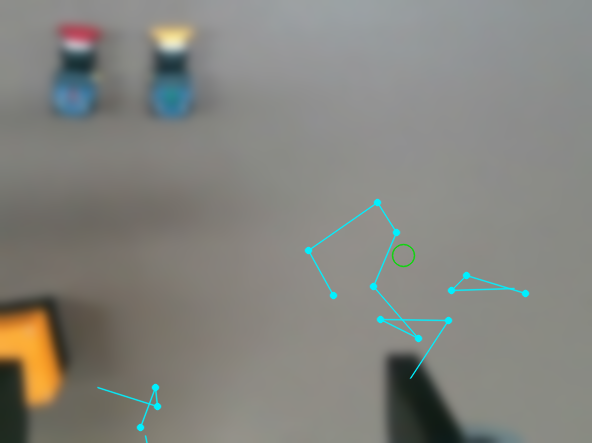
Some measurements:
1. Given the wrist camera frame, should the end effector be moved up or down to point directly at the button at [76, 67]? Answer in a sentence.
To point straight at the button at [76, 67], the robot's hand shifts in its camera picture up.
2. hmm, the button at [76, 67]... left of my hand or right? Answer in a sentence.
To bring the tool in line with the button at [76, 67], nudge it left.
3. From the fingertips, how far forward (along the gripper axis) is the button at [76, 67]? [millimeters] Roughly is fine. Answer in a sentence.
In the gripper's forward direction, the gap from the tips to the button at [76, 67] measures 398 millimetres.
